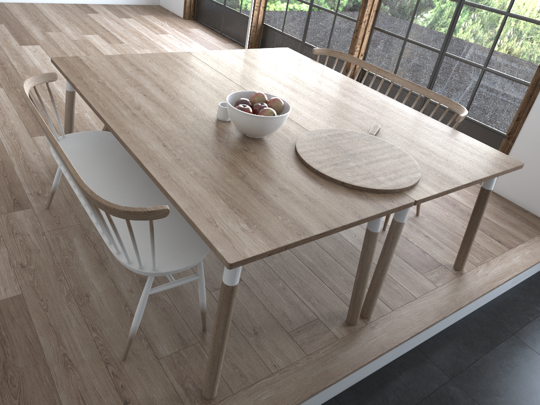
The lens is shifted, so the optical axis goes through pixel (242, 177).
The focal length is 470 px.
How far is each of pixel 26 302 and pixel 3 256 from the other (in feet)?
1.21

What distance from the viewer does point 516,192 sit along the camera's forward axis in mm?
3644

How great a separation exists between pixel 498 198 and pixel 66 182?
10.7 ft

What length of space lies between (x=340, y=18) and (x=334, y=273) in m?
3.27

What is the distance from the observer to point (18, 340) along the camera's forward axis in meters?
1.97

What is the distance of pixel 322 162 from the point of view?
210cm

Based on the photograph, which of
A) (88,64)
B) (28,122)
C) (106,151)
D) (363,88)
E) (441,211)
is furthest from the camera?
(28,122)

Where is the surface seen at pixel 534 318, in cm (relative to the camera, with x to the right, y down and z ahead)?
(173, 83, 276)

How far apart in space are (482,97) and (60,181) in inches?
132

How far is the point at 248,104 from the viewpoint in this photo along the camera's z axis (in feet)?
7.29

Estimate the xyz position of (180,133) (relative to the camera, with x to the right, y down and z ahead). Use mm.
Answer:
(-297, -209, 2191)

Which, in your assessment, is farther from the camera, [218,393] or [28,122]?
[28,122]

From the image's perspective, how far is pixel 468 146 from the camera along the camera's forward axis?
101 inches

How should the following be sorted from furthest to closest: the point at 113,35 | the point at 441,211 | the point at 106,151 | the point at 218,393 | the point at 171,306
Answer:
the point at 113,35 → the point at 441,211 → the point at 106,151 → the point at 171,306 → the point at 218,393

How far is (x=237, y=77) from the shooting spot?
300cm

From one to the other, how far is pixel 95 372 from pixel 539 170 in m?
3.33

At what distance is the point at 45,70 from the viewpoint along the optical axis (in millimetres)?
4658

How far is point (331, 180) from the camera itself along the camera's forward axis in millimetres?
1993

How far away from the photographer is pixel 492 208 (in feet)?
11.6

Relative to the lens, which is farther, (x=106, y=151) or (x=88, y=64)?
(x=88, y=64)

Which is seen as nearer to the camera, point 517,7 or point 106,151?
point 106,151

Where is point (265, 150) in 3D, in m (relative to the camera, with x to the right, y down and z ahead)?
(0.10, -0.13, 2.16)

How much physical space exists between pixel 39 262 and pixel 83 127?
1.59 metres
